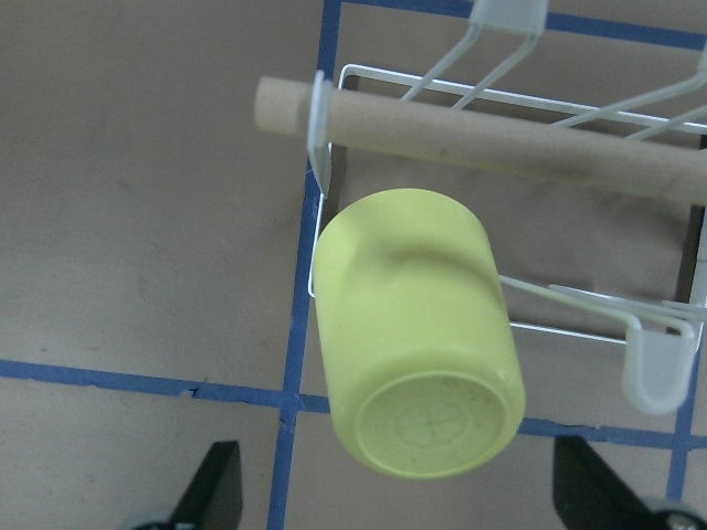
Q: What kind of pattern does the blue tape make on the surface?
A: A grid of crossing lines
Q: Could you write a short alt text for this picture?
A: A yellow-green cup and a white wire rack holding a cardboard-coloured tube, seen above a surface marked with blue tape.
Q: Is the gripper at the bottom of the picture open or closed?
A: The gripper is open, with its two dark fingers spread apart.
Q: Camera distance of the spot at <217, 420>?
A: 302 mm from the camera.
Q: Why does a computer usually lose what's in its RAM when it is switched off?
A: Ordinary RAM is volatile, meaning it needs constant power to hold its data.
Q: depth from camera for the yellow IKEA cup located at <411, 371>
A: 138 mm, roughly.
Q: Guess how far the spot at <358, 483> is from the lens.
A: I'd say 306 mm.
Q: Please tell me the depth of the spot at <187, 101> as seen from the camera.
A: I'd estimate 294 mm.
